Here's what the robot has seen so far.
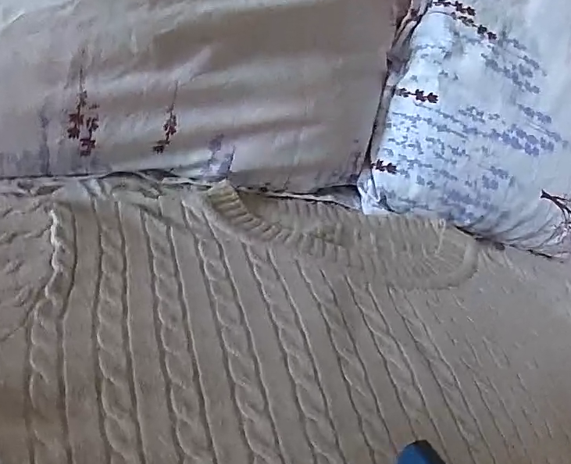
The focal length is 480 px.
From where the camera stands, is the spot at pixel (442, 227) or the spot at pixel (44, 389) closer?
The spot at pixel (44, 389)
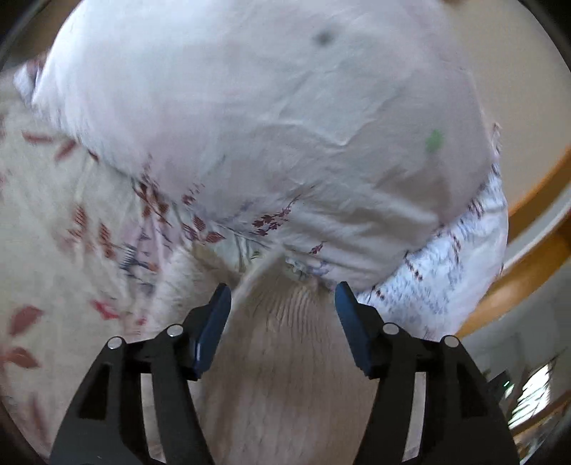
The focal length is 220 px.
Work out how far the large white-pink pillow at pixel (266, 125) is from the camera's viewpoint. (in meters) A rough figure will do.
0.11 metres
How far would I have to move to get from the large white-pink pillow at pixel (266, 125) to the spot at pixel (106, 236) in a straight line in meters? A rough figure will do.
0.13 metres
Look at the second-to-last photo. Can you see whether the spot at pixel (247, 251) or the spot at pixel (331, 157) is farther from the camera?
The spot at pixel (331, 157)
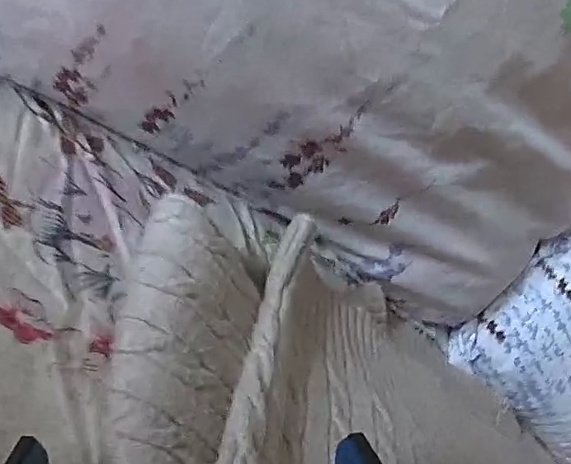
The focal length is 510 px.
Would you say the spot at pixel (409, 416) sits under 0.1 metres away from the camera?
No
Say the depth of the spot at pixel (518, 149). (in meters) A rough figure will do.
0.24 metres
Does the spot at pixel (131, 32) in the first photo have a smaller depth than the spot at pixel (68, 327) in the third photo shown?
No
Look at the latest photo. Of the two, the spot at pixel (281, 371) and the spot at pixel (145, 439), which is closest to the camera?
The spot at pixel (145, 439)
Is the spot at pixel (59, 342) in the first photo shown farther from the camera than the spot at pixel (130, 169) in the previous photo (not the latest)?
Yes
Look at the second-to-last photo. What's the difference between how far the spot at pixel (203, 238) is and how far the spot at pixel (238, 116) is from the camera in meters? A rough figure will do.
0.07 metres
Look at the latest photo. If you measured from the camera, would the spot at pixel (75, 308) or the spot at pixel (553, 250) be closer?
The spot at pixel (75, 308)
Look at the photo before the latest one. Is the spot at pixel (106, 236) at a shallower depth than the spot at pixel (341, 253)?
Yes
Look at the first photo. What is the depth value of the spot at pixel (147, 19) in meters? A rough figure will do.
0.26 metres
